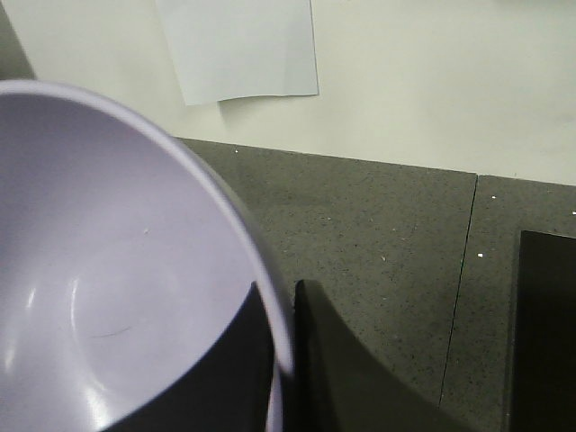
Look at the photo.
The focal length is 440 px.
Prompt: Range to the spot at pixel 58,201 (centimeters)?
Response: 15.2 centimeters.

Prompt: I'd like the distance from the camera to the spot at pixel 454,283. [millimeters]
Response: 522 millimeters.

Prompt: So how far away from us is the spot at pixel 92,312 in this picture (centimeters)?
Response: 16.1 centimeters.

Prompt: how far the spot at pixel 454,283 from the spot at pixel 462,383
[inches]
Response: 4.8 inches.

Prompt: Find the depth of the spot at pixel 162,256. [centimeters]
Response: 15.4 centimeters.

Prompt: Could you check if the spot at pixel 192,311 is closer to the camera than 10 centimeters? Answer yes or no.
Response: No.

